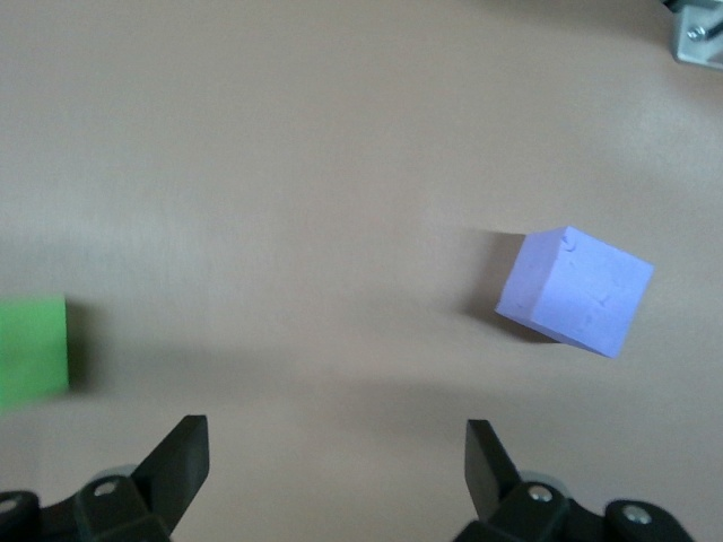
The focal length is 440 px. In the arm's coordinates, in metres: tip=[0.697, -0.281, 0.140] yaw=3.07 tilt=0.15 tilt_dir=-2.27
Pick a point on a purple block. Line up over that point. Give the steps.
Purple block: at (573, 288)
Spot straight below the gripper: (332, 372)
Gap right in the image ≈ 0.144 m
Gap up in the image ≈ 0.054 m
Image right, in the arm's axes = (cos(yaw), sin(yaw)) = (cos(3.07), sin(3.07)) = (-0.997, 0.072)
Image up, in the arm's axes = (-sin(yaw), cos(yaw)) = (-0.072, -0.997)
Move = gap right × image right + gap up × image up = 0.144 × (-0.997, 0.072) + 0.054 × (-0.072, -0.997) = (-0.147, -0.043) m
Target = tip + move = (0.697, -0.281) + (-0.147, -0.043) = (0.550, -0.324) m
Length of the move = √((-0.147)² + (-0.043)²) = 0.153 m
Lined up to begin with (within 0.02 m)? 0.153 ≥ 0.02, so no
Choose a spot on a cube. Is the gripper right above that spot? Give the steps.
Cube: at (34, 332)
Spot straight below the gripper: (332, 372)
Gap right in the image ≈ -0.181 m
Gap up in the image ≈ 0.035 m
Image right, in the arm's axes = (cos(yaw), sin(yaw)) = (cos(3.07), sin(3.07)) = (-0.997, 0.072)
Image up, in the arm's axes = (-sin(yaw), cos(yaw)) = (-0.072, -0.997)
Move = gap right × image right + gap up × image up = -0.181 × (-0.997, 0.072) + 0.035 × (-0.072, -0.997) = (0.178, -0.048) m
Target = tip + move = (0.697, -0.281) + (0.178, -0.048) = (0.875, -0.329) m
Length of the move = √(0.178² + (-0.048)²) = 0.184 m
Lined up (within 0.02 m)? 0.184 ≥ 0.02, so no
